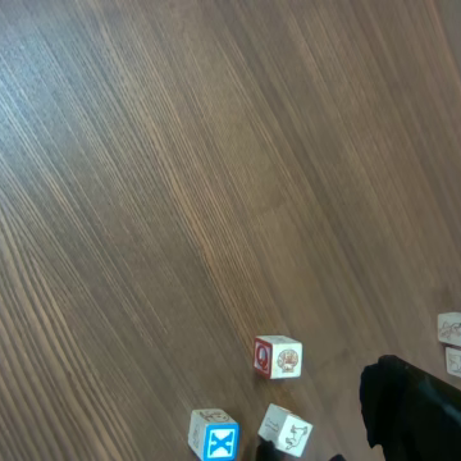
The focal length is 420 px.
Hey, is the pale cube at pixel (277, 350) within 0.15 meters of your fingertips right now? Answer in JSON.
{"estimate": false}
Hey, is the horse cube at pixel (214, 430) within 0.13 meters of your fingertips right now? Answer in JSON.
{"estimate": false}
